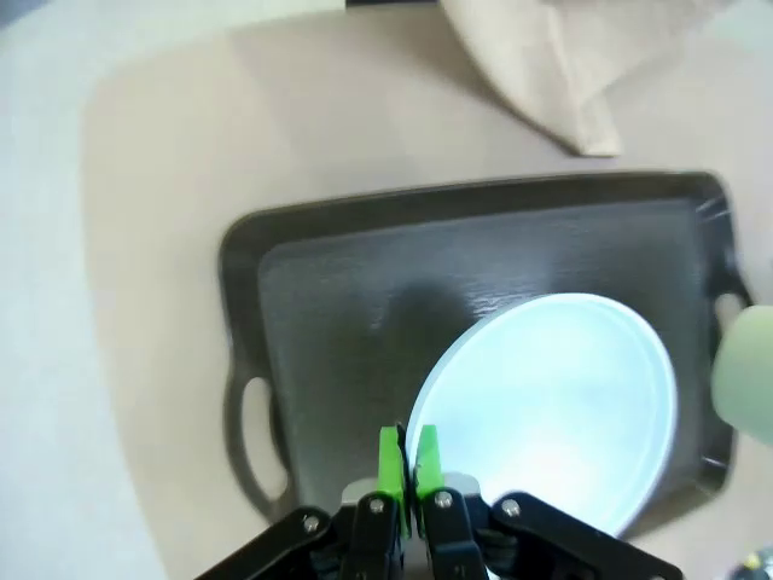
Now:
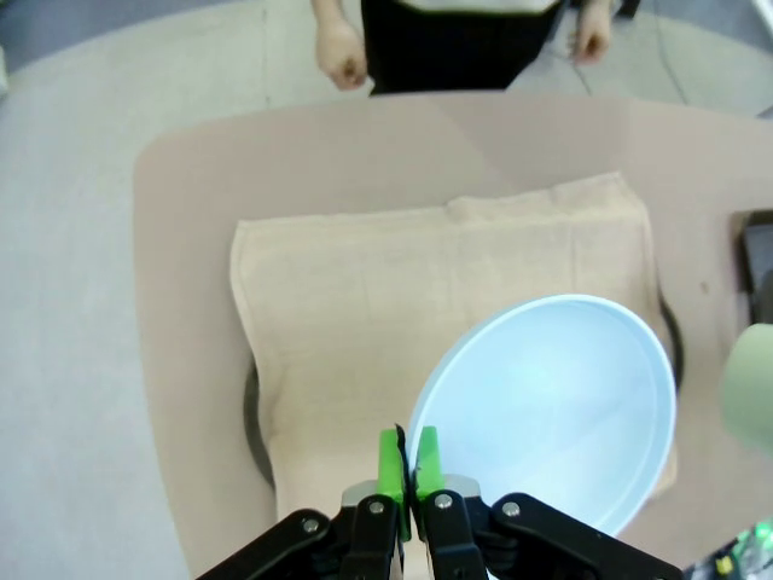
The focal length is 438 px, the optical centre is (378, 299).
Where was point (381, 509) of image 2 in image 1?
on the gripper
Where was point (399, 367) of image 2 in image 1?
hidden
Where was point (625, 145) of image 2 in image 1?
[707, 96]
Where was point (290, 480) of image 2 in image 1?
hidden
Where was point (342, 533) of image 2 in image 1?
on the gripper
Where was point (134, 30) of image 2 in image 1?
out of view
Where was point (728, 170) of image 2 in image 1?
out of view
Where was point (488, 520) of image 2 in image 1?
on the gripper
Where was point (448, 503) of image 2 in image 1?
on the gripper
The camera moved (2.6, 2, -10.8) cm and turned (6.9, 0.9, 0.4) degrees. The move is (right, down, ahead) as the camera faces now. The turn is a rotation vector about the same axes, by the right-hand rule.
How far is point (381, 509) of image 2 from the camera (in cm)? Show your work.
In image 1: it moves with the camera, so can't triangulate
Depth by eye ≈ 10.1 cm
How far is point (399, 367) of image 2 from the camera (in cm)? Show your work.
In image 1: hidden, so can't triangulate
Depth by eye ≈ 37.1 cm
